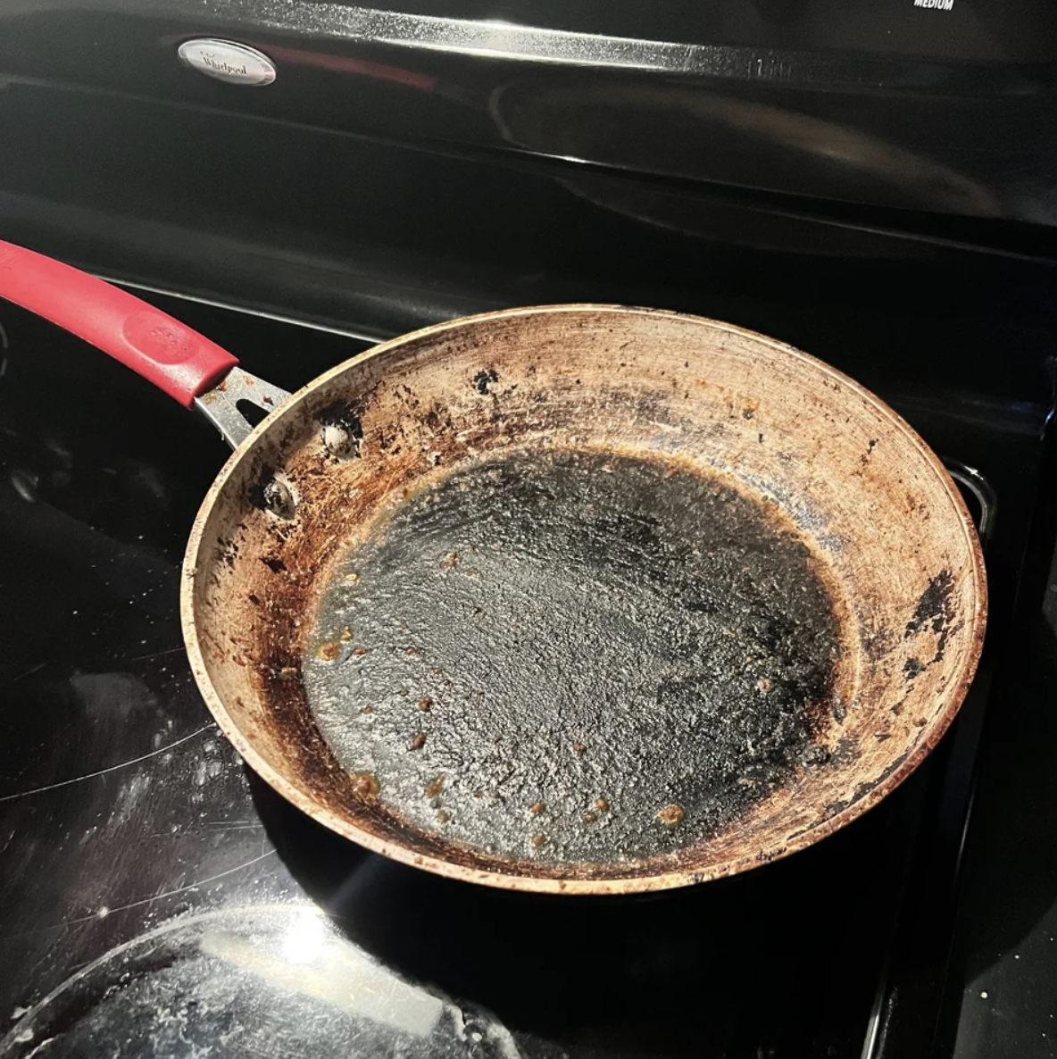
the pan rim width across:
0.299 m
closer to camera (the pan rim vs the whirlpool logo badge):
the pan rim
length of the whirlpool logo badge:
0.046 m
